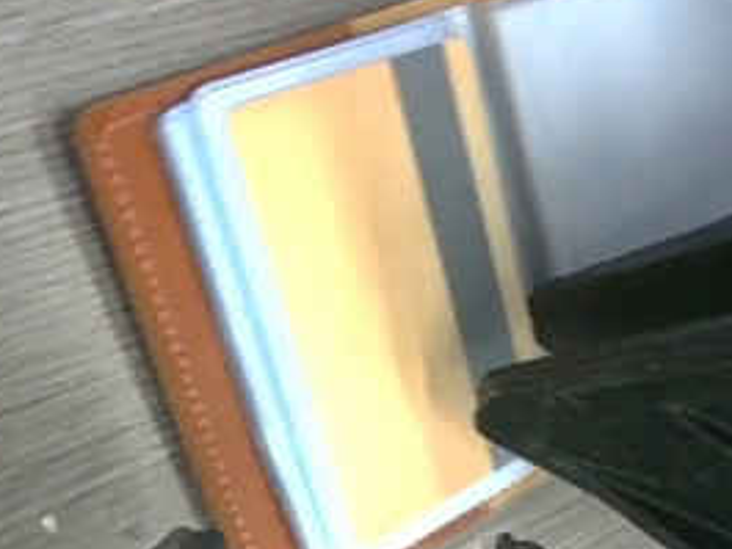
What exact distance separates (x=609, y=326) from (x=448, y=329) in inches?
1.30

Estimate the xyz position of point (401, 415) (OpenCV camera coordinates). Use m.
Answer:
(0.007, 0.027, 0.208)

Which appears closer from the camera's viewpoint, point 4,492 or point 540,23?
point 4,492

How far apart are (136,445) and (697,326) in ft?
0.324

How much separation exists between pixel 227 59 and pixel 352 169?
0.029 m

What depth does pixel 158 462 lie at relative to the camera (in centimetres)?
19.2

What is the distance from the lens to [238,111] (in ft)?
0.620

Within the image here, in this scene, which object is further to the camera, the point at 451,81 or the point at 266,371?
the point at 451,81

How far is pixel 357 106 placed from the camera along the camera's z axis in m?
0.201

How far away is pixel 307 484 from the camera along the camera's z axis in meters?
0.197

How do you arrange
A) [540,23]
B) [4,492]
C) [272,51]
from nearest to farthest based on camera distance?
1. [4,492]
2. [272,51]
3. [540,23]

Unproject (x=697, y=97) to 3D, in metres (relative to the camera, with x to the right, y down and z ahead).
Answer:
(0.075, -0.039, 0.252)

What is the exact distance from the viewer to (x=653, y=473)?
7.51 inches

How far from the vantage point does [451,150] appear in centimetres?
21.2

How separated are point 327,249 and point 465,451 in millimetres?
52

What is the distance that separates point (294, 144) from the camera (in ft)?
0.638

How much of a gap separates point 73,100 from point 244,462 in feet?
0.222

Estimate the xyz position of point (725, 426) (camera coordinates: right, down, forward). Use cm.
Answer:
(6.1, 2.6, 18.1)

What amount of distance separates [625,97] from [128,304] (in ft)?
0.384

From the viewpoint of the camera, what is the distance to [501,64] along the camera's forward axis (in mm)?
220

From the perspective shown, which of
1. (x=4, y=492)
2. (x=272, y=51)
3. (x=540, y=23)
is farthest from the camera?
(x=540, y=23)

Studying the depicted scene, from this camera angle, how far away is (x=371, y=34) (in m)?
0.203

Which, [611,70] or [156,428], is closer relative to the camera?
[156,428]
